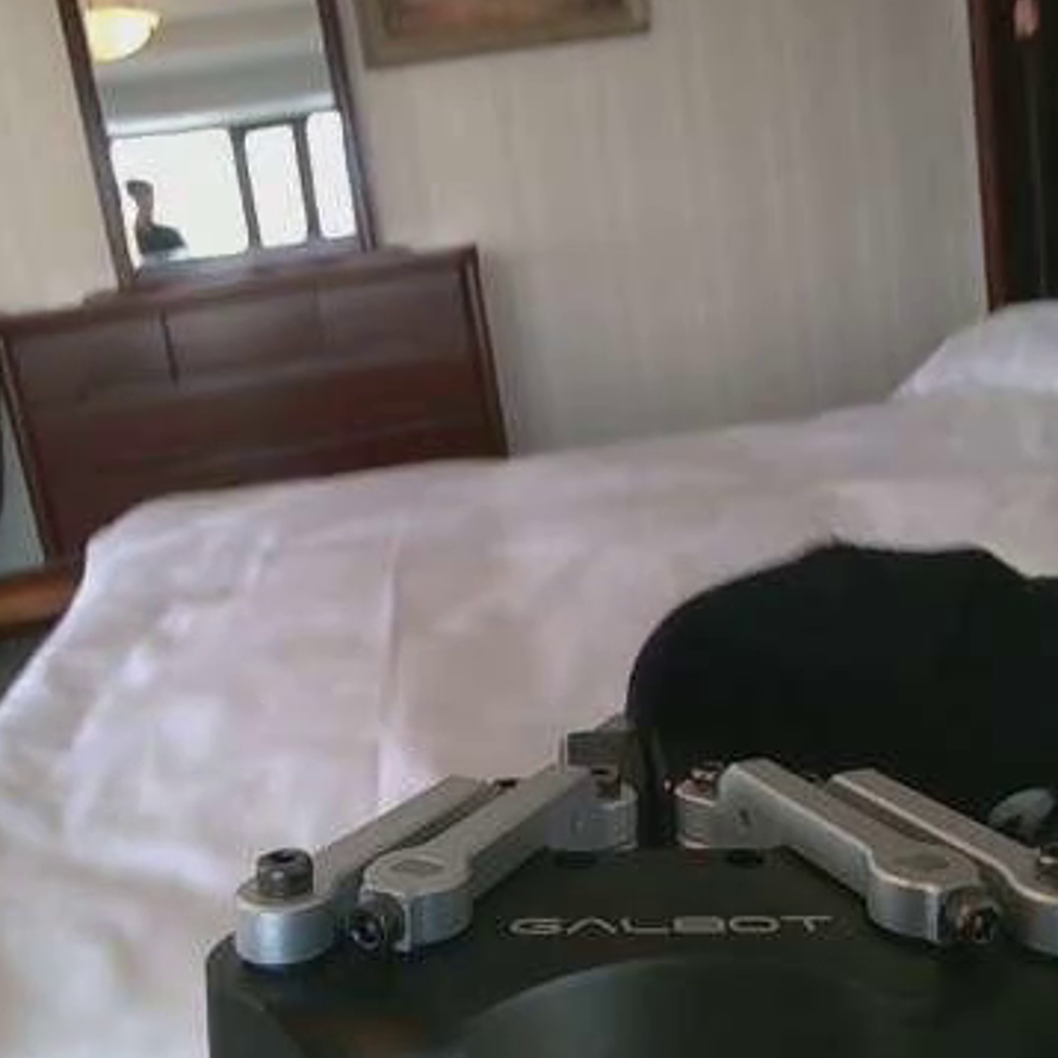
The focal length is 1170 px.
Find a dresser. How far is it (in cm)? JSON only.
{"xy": [347, 364], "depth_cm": 278.6}
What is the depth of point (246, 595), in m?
0.959
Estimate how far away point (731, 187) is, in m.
3.352
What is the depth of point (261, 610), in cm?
89.4
